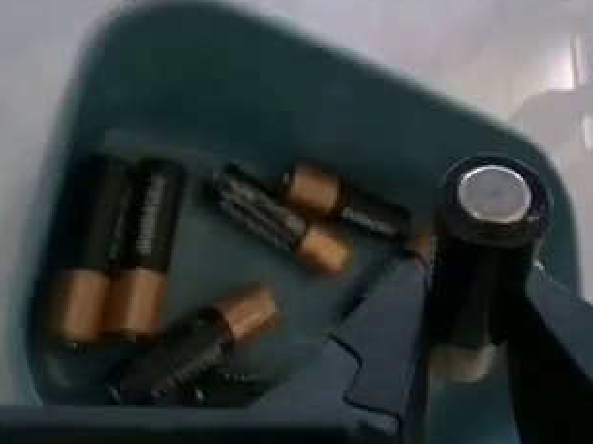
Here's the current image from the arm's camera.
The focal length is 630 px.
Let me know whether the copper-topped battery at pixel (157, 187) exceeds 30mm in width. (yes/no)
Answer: No
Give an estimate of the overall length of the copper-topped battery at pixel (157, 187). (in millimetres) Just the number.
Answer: 47
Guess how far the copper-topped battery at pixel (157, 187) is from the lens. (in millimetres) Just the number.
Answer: 168
